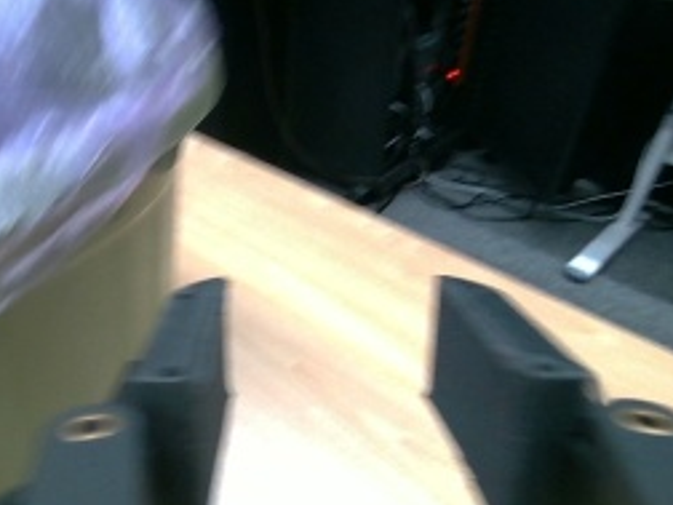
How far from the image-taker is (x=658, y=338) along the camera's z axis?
57.73 inches

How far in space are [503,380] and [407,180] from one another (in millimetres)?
1890

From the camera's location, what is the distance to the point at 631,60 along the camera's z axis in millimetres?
1591

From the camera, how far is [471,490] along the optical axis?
11.32 inches

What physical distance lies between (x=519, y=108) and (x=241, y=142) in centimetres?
84.5

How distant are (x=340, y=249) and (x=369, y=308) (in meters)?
0.072

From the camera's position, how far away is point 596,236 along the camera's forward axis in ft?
6.045

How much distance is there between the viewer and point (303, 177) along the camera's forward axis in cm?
175.7

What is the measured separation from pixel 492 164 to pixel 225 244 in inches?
72.60

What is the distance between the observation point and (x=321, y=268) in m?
0.430

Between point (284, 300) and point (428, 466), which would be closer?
point (428, 466)

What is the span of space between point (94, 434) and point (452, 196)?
1.964 metres

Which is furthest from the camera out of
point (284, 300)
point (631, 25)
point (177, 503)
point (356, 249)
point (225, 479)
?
point (631, 25)

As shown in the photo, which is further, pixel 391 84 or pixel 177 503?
pixel 391 84

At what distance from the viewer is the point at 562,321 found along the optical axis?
41.0 centimetres

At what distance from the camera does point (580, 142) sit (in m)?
1.686

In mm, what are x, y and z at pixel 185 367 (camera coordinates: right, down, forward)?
(-20, 15, 75)

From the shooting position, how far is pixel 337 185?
1757 millimetres

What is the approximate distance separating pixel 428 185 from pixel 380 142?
392 millimetres

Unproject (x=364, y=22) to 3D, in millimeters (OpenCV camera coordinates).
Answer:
(67, -584, 1516)

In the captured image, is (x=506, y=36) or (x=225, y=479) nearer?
(x=225, y=479)

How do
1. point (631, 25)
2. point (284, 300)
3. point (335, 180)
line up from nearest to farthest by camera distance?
point (284, 300)
point (631, 25)
point (335, 180)

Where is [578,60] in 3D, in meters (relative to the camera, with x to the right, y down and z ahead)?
(0.613, -0.491, 1.572)
